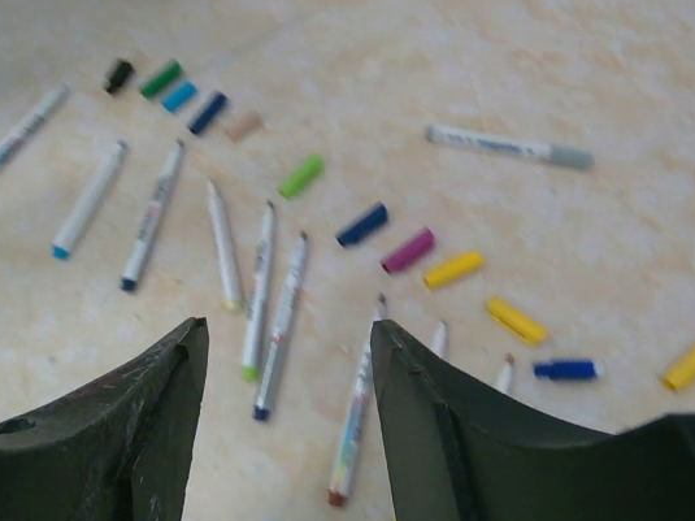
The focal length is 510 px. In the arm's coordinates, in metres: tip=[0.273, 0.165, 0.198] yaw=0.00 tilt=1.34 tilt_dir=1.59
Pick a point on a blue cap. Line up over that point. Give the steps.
Blue cap: at (374, 218)
Going straight down, the gripper lands at: (315, 429)
Offset right in the image ≈ 0.045 m
Offset up in the image ≈ 0.144 m
Image right, in the arm's axes = (cos(yaw), sin(yaw)) = (cos(0.00), sin(0.00)) = (1.000, 0.000)
Image up, in the arm's axes = (-sin(yaw), cos(yaw)) = (0.000, 1.000)
Move = offset right × image right + offset up × image up = 0.045 × (1.000, 0.000) + 0.144 × (0.000, 1.000) = (0.045, 0.144) m
New position = tip + move = (0.273, 0.165) + (0.045, 0.144) = (0.318, 0.309) m
Length of the move = √(0.045² + 0.144²) = 0.151 m
Lined up before the move (within 0.02 m)? 0.151 ≥ 0.02, so no
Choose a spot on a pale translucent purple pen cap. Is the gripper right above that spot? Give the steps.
Pale translucent purple pen cap: at (421, 244)
Going straight down, the gripper lands at: (315, 429)
Offset right in the image ≈ 0.076 m
Offset up in the image ≈ 0.121 m
Image right, in the arm's axes = (cos(yaw), sin(yaw)) = (cos(0.00), sin(0.00)) = (1.000, 0.000)
Image up, in the arm's axes = (-sin(yaw), cos(yaw)) = (0.000, 1.000)
Move = offset right × image right + offset up × image up = 0.076 × (1.000, 0.000) + 0.121 × (0.000, 1.000) = (0.076, 0.121) m
New position = tip + move = (0.273, 0.165) + (0.076, 0.121) = (0.349, 0.286) m
Length of the move = √(0.076² + 0.121²) = 0.143 m
Lined up (within 0.02 m)? 0.143 ≥ 0.02, so no
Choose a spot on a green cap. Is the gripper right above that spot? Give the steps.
Green cap: at (305, 174)
Going straight down, the gripper lands at: (315, 429)
Offset right in the image ≈ -0.004 m
Offset up in the image ≈ 0.185 m
Image right, in the arm's axes = (cos(yaw), sin(yaw)) = (cos(0.00), sin(0.00)) = (1.000, 0.000)
Image up, in the arm's axes = (-sin(yaw), cos(yaw)) = (0.000, 1.000)
Move = offset right × image right + offset up × image up = -0.004 × (1.000, 0.000) + 0.185 × (0.000, 1.000) = (-0.004, 0.185) m
New position = tip + move = (0.273, 0.165) + (-0.004, 0.185) = (0.269, 0.350) m
Length of the move = √((-0.004)² + 0.185²) = 0.185 m
Lined up (within 0.02 m)? 0.185 ≥ 0.02, so no
